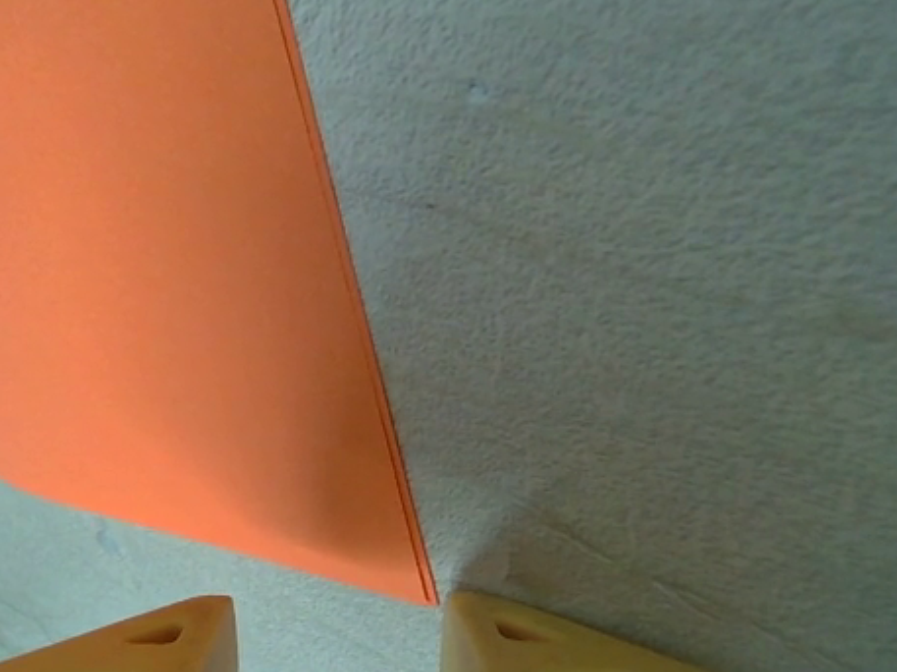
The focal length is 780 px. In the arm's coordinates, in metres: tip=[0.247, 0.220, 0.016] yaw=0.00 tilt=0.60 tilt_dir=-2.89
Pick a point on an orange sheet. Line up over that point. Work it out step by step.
Orange sheet: pixel (48, 77)
Going straight down, the gripper lands at: (376, 584)
Offset right in the picture ~ -0.042 m
Offset up in the picture ~ 0.058 m
Picture right, in the arm's axes = (cos(yaw), sin(yaw)) = (cos(0.00), sin(0.00)) = (1.000, 0.000)
Picture up, in the arm's axes = (-sin(yaw), cos(yaw)) = (0.000, 1.000)
Move = offset right * picture right + offset up * picture up = -0.042 * (1.000, 0.000) + 0.058 * (0.000, 1.000) = (-0.042, 0.058) m
Goal = tip + move = (0.247, 0.220) + (-0.042, 0.058) = (0.205, 0.278) m
Length of the move = sqrt((-0.042)**2 + 0.058**2) = 0.072 m
Lined up already (within 0.02 m)? 0.072 >= 0.02, so no
